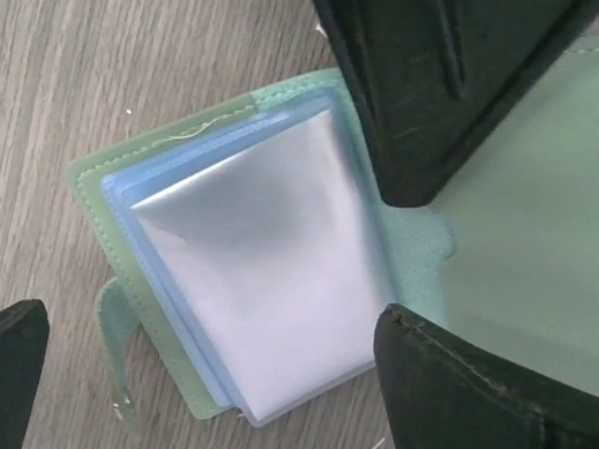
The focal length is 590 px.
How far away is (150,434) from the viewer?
204 millimetres

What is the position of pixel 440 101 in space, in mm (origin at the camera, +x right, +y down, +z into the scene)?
(31, -27, 138)

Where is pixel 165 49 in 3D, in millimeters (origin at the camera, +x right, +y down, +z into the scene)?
(-46, -59, 196)

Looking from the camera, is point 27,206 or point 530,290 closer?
point 530,290

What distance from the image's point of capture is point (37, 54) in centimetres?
18.9

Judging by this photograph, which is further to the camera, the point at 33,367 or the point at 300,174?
the point at 300,174

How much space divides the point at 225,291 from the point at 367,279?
0.146 ft

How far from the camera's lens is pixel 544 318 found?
15.8 cm

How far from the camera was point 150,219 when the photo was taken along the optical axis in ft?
0.533

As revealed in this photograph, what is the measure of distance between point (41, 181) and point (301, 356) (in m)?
0.106

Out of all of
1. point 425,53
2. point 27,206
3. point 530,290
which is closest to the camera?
point 425,53

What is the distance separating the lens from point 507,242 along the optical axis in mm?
157

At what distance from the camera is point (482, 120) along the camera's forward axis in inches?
5.39

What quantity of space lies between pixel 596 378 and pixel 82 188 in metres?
0.161

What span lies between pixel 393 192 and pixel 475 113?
0.099 ft

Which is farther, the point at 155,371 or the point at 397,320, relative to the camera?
the point at 155,371

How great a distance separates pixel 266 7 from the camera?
0.200 metres

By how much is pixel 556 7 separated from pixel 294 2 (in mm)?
103

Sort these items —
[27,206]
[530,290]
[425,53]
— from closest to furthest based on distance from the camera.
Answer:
[425,53]
[530,290]
[27,206]

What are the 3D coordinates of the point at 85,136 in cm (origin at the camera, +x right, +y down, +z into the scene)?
(-7.3, -3.0, 19.3)

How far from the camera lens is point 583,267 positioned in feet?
0.480

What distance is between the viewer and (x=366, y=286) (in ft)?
0.612
